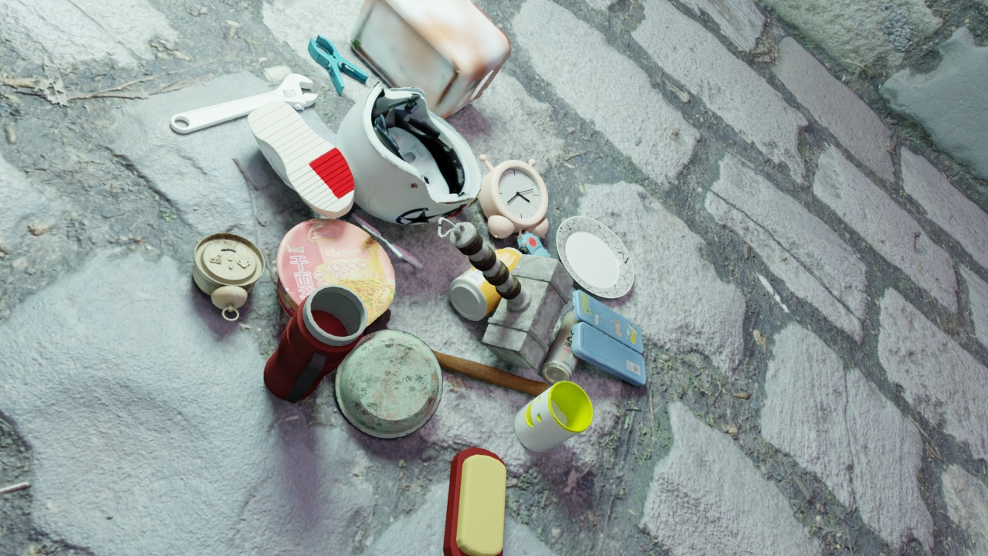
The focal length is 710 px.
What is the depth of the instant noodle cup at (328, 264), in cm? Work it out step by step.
Edges: (276, 272), (395, 272)
Actual size across the line of sight ≈ 17.5 cm
Size in the image = 395 − 276 = 119 px
Depth = focal length × actual size ÷ size in the image = 710 × 17.5 ÷ 119 = 104.4 cm
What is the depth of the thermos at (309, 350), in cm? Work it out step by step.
Edges: (351, 290), (277, 396)
Actual size across the line of sight ≈ 16.5 cm
Size in the image = √((351 − 277)² + (396 − 290)²) = 129 px
Depth = focal length × actual size ÷ size in the image = 710 × 16.5 ÷ 129 = 90.8 cm
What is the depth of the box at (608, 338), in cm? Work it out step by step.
Edges: (574, 291), (643, 385)
Actual size across the line of sight ≈ 21.0 cm
Size in the image = √((643 − 574)² + (385 − 291)²) = 117 px
Depth = focal length × actual size ÷ size in the image = 710 × 21.0 ÷ 117 = 127.4 cm
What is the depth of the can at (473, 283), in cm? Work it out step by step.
Edges: (451, 304), (522, 254)
Actual size across the line of sight ≈ 14.7 cm
Size in the image = √((522 − 451)² + (304 − 254)²) = 87 px
Depth = focal length × actual size ÷ size in the image = 710 × 14.7 ÷ 87 = 120.0 cm
